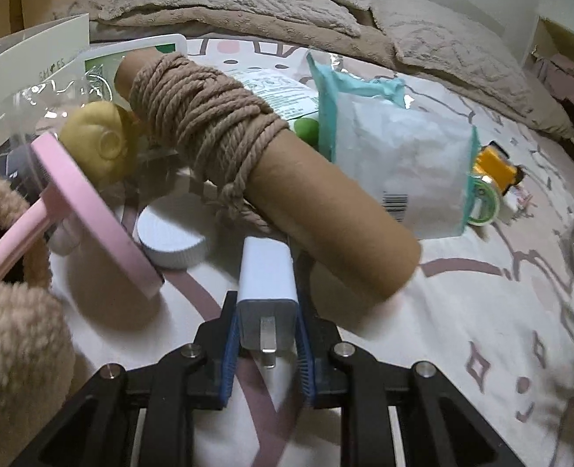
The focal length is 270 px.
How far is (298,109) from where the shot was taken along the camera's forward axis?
18.4 cm

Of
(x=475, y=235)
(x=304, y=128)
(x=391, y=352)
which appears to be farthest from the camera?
(x=475, y=235)

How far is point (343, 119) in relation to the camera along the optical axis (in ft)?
0.460

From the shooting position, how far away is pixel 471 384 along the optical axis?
119 mm

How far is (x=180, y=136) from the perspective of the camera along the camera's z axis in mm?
115

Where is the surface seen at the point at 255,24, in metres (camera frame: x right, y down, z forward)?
(-0.061, -0.481, 0.482)

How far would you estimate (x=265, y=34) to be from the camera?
0.498 meters

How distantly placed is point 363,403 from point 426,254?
0.509 ft

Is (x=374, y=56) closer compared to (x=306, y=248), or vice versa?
(x=306, y=248)

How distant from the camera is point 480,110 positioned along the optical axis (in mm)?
512

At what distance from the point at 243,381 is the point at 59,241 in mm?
152

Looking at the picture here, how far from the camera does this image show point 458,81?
58.4 centimetres

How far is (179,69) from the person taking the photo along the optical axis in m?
0.112

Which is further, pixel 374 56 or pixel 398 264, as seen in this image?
pixel 374 56

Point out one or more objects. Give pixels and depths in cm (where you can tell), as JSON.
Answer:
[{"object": "white plastic packet", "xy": [408, 158], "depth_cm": 15.6}, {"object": "white cardboard box", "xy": [18, 75]}, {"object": "cardboard tube", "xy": [311, 202], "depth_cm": 11.1}]

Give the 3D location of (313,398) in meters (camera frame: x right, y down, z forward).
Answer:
(0.008, 0.046, 0.066)

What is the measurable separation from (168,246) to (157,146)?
90 millimetres

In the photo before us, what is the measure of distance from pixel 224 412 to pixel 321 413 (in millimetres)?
45
